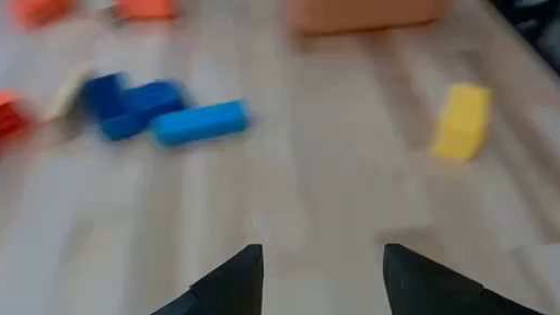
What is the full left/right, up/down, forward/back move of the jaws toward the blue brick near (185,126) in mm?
Move the gripper 99 mm left, 12 mm up and 205 mm forward.
